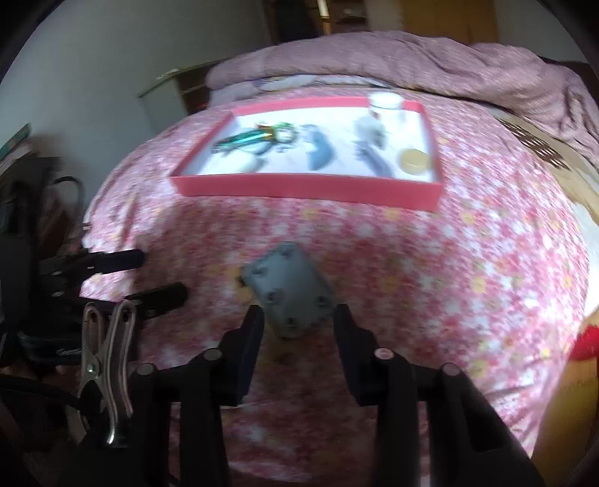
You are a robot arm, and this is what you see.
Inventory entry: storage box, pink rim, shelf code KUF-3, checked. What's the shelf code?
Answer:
The shelf code is KUF-3.
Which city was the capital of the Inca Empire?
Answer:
Cusco was the capital of the Inca Empire.
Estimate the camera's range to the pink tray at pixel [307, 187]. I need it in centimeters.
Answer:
18.6 centimeters
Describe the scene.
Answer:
A black two-fingered gripper reaches toward a small grey object with round marks, lying on a pink floral cloth. Behind it is a shallow pink-rimmed box with a white inside, holding several small items. Bunched-up bedding and some furniture are in the background.
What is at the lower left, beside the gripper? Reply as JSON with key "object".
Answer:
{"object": "metal spring clamp"}
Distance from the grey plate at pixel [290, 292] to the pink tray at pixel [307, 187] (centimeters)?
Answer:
8.9 centimeters
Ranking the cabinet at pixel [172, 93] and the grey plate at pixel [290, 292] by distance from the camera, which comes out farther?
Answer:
The cabinet
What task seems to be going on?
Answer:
Picking up a small grey object
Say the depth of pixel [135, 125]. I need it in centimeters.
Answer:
110.6 centimeters
